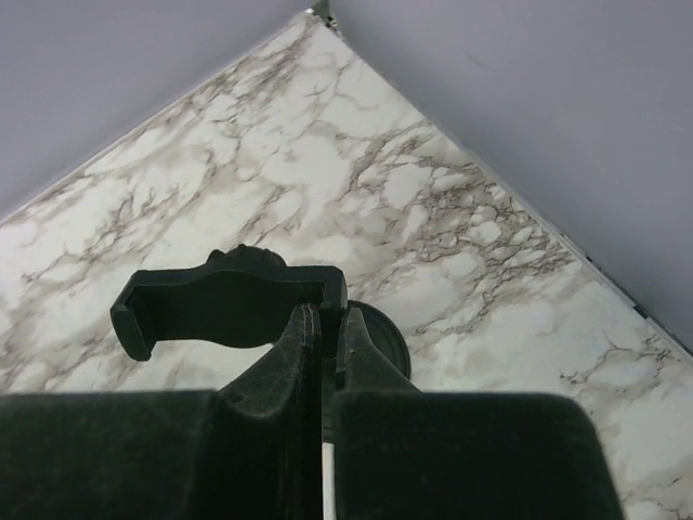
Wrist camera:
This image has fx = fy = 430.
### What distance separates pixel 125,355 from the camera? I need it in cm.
42 cm

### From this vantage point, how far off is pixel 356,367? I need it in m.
0.09 m

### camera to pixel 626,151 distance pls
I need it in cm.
31 cm

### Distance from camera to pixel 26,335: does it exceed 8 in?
Yes

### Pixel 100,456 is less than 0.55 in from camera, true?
No

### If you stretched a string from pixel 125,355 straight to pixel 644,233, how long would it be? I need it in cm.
49 cm

